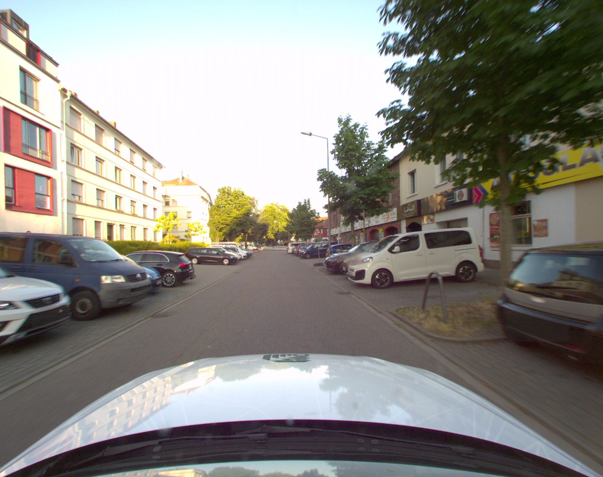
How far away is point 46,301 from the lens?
443cm

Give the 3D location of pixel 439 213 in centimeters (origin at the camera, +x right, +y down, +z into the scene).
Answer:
(793, -141, 1725)

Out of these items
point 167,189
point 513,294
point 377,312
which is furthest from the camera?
point 167,189

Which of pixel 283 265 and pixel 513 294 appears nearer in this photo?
pixel 513 294

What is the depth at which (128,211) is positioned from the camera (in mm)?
31726

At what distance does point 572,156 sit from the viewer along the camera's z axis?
372 inches

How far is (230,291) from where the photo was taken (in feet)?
32.3

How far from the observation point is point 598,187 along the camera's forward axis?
8.90m

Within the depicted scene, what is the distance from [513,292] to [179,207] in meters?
71.3

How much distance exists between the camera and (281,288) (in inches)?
403

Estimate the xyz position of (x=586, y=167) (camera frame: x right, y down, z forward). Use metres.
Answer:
(8.30, -2.05, 9.06)

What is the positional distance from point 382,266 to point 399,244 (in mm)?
946

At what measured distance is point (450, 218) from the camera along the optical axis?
16182 millimetres

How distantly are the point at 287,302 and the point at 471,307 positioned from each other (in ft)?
13.7

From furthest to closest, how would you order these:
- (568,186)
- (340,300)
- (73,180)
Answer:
(73,180), (568,186), (340,300)

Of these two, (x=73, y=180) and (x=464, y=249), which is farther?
(x=73, y=180)

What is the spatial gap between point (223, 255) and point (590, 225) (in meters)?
21.6

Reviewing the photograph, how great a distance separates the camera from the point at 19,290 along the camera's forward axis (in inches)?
163

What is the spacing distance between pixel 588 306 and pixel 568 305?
0.56ft

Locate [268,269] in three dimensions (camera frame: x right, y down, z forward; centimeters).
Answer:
(-216, 202, 1846)

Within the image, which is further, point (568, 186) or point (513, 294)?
point (568, 186)

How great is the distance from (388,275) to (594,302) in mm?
7032

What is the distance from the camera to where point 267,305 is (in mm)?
7241
